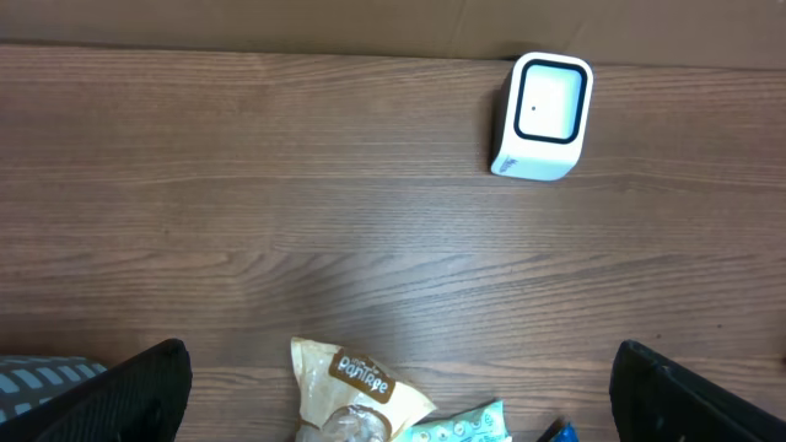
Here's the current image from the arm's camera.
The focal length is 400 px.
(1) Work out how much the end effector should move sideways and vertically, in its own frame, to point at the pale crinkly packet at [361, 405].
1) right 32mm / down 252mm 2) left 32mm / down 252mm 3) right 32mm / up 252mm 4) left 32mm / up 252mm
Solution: 2) left 32mm / down 252mm
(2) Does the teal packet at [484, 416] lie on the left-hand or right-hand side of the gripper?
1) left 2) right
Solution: 2) right
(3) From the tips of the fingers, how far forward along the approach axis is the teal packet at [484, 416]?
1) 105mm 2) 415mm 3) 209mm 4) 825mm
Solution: 3) 209mm
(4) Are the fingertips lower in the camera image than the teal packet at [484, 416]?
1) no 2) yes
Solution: 1) no
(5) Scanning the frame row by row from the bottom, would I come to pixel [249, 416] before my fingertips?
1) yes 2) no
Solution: 1) yes
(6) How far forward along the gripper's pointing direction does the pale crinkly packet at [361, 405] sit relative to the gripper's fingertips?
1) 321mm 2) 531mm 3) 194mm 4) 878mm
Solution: 3) 194mm
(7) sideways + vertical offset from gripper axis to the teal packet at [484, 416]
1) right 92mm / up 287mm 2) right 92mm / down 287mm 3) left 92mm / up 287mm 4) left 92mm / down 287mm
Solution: 2) right 92mm / down 287mm
